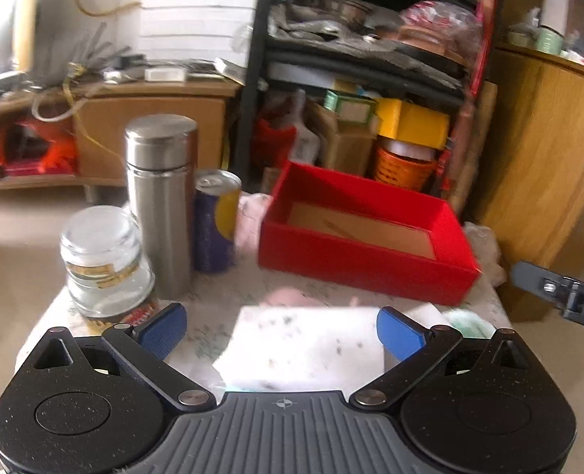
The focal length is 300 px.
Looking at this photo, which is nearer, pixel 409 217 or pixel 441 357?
pixel 441 357

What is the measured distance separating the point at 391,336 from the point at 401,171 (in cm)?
82.1

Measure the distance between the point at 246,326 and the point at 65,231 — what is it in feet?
0.484

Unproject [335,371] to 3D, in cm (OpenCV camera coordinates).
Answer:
(2.5, 7.6, 15.6)

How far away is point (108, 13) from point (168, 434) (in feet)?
4.020

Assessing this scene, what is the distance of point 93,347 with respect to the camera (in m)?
0.076

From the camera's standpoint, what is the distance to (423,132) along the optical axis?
2.431ft

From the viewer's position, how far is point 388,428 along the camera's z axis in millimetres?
50

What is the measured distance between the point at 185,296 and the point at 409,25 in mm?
688

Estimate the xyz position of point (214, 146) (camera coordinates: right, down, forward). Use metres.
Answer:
(-0.185, -0.218, 0.679)

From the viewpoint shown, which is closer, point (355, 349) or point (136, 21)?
point (355, 349)

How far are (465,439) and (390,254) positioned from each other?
0.296 metres

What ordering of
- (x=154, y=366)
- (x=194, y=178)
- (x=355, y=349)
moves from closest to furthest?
(x=154, y=366)
(x=355, y=349)
(x=194, y=178)

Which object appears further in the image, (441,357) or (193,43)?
(193,43)

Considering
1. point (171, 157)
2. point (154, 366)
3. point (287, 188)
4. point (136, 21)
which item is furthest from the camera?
point (136, 21)

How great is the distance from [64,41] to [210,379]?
3.907 feet

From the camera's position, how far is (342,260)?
13.56 inches

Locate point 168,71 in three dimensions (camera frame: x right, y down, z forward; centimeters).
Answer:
(-31.3, -42.6, 63.6)

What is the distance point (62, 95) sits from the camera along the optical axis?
20.96 inches

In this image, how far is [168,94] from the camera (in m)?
0.602

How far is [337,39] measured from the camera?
0.546m

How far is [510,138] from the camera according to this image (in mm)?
719

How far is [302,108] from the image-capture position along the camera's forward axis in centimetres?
77.9
